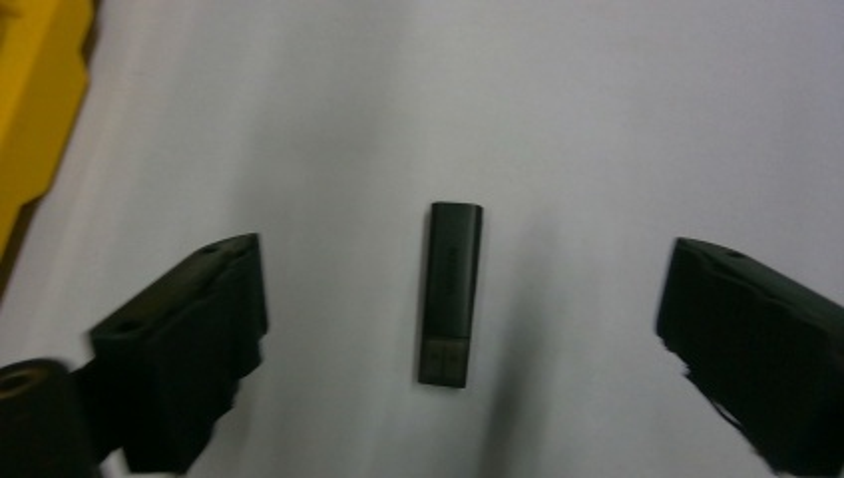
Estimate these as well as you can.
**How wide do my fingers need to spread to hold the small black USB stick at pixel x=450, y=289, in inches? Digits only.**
0.7

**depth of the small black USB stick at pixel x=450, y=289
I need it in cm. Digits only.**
14.4

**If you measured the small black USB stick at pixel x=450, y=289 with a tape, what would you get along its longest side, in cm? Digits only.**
6.0

